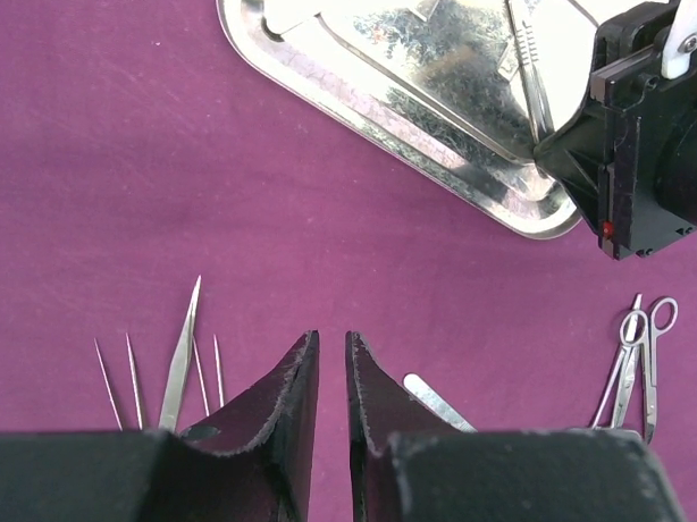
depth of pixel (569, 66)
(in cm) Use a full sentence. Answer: Pixel (569, 66) is at a depth of 25.9 cm.
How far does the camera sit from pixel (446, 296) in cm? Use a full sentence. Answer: The camera is separated from pixel (446, 296) by 28.7 cm.
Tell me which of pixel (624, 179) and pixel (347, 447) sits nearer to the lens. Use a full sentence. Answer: Measured from the camera, the closer of pixel (624, 179) and pixel (347, 447) is pixel (624, 179).
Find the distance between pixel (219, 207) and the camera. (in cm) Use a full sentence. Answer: The camera is separated from pixel (219, 207) by 24.8 cm.
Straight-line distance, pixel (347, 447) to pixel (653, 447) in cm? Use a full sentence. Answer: The Euclidean distance from pixel (347, 447) to pixel (653, 447) measures 26.2 cm.
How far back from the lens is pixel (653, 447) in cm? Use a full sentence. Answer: The range from the camera to pixel (653, 447) is 35.9 cm.
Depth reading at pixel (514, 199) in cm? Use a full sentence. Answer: Pixel (514, 199) lies at roughly 27.6 cm from the camera.
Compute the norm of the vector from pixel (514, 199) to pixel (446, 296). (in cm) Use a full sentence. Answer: From pixel (514, 199) to pixel (446, 296) it is 7.5 cm.
